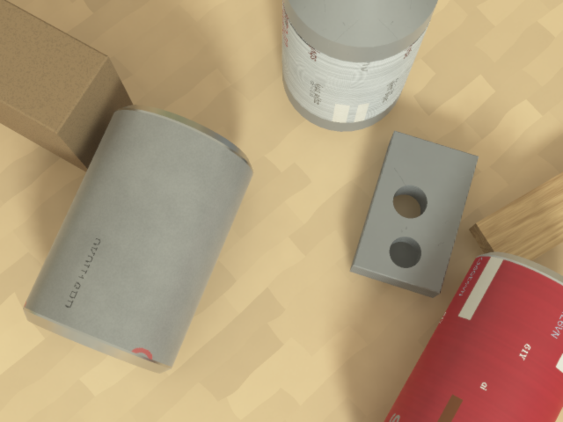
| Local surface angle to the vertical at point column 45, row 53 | 90° |
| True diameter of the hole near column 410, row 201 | 1.7 centimetres |
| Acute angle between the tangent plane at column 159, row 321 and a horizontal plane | 48° |
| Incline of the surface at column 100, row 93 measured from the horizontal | 90° |
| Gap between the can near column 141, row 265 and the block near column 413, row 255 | 6.2 centimetres |
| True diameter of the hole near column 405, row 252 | 1.6 centimetres |
